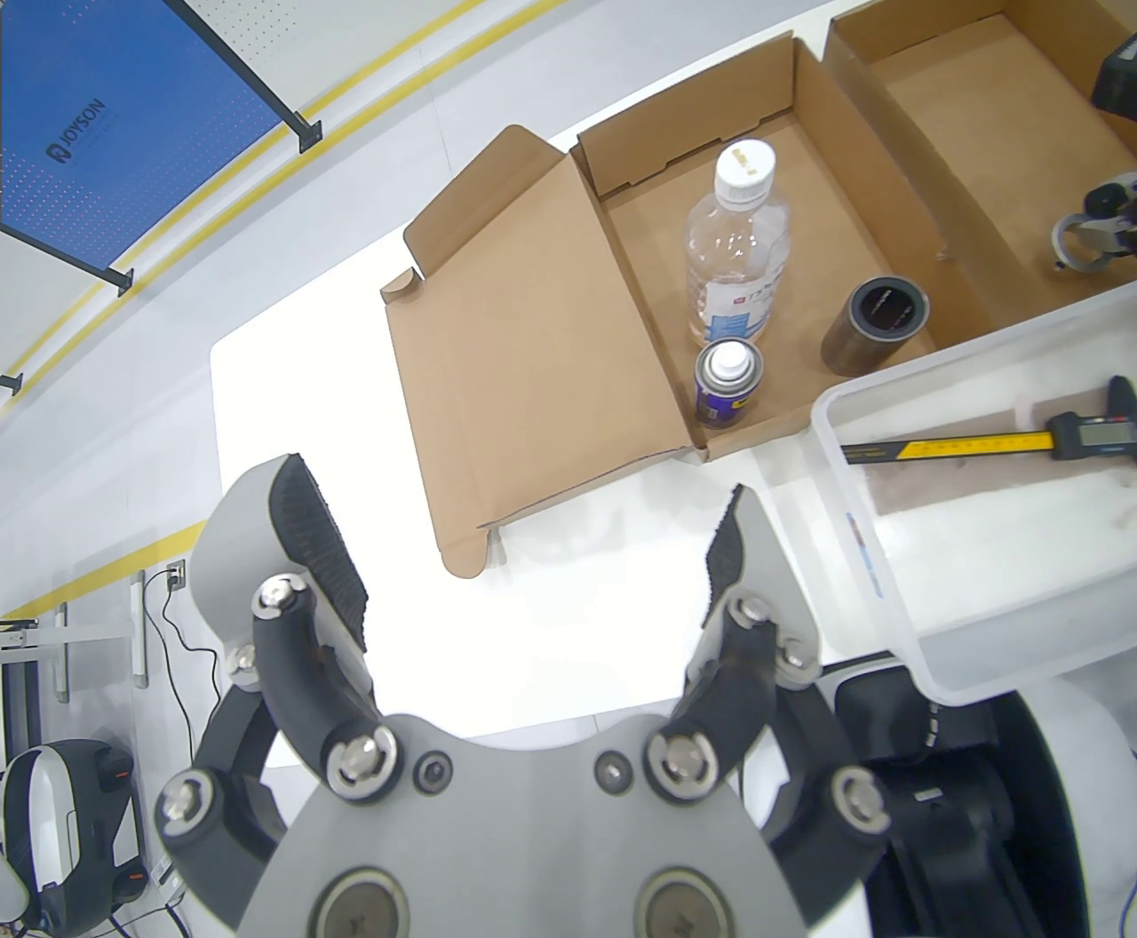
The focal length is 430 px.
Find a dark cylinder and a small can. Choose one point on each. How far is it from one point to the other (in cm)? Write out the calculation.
Dark cylinder: pixel (886, 311), depth ≈ 29.6 cm
Small can: pixel (728, 369), depth ≈ 27.9 cm
Offset across the image ≈ 13.6 cm
Depth offset = 29.6 - 27.9 = 1.7 cm
Straight-line distance = √(offset across the image² + depth offset²) = √(13.6² + 1.7²) = 13.7 cm
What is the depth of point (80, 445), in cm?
214.7
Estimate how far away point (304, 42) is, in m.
1.59
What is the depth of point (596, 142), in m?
0.39
